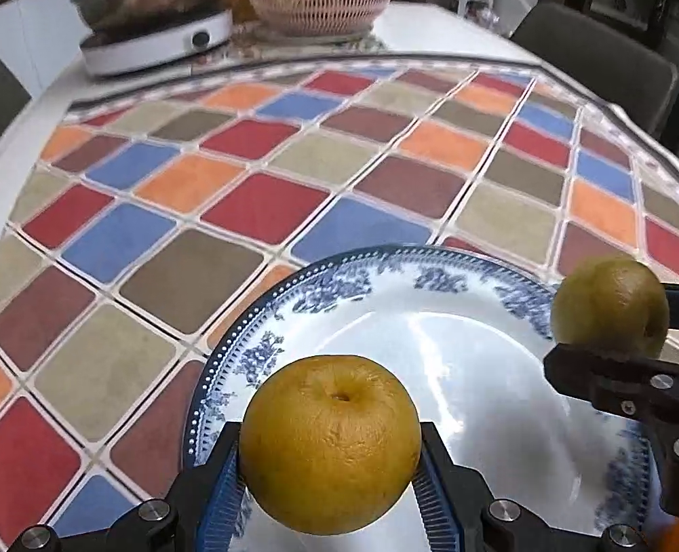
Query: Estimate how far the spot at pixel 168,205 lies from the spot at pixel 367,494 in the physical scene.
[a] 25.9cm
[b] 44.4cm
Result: [a]
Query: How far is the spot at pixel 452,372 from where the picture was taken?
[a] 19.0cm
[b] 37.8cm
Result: [a]
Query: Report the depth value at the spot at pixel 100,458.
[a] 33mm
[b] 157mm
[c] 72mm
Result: [b]
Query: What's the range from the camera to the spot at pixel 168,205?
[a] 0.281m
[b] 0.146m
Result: [a]
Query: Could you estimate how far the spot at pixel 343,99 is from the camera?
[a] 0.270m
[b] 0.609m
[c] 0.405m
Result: [c]
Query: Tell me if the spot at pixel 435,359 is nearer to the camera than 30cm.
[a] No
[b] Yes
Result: [b]
